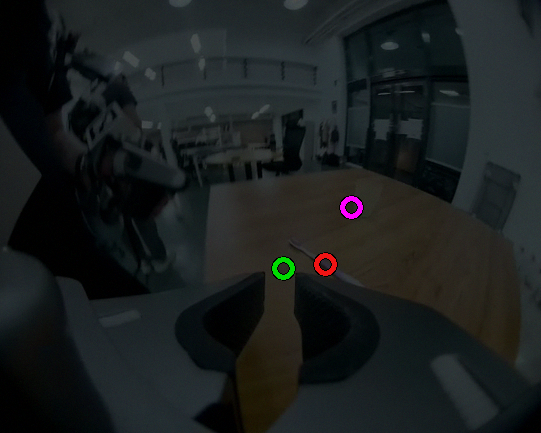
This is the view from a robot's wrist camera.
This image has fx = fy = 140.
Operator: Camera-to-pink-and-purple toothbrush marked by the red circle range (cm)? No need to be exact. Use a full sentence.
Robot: The pink-and-purple toothbrush marked by the red circle sits about 23cm away.
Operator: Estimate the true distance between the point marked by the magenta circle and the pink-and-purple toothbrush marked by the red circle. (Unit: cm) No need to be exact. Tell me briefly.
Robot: It comes to 26cm.
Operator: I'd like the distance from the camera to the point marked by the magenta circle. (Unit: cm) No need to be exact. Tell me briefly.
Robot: Estimated at 40cm.
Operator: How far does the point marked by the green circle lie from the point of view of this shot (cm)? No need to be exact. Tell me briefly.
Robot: It's about 24cm away.
